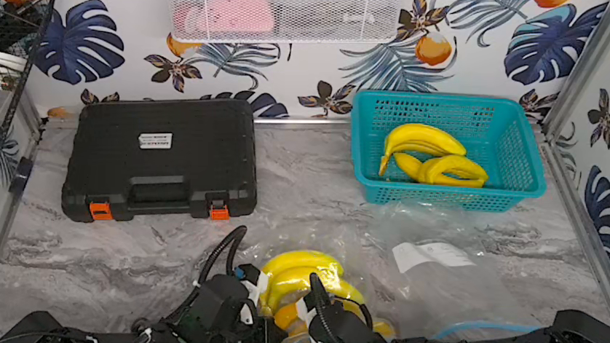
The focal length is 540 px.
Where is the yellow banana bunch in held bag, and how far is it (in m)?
(417, 138), 1.107 m
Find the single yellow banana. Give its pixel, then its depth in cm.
(448, 169), 105.4 cm
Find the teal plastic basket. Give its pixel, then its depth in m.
(495, 133), 1.169 m
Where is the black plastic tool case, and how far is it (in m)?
(167, 160), 1.082 m
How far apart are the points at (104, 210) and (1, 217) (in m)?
0.267
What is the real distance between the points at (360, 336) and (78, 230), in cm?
61.9
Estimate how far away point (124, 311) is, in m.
0.957
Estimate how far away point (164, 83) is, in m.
1.205
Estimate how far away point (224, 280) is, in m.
0.749
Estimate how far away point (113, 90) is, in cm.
122.8
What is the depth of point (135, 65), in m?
1.167
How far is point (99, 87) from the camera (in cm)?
121.6
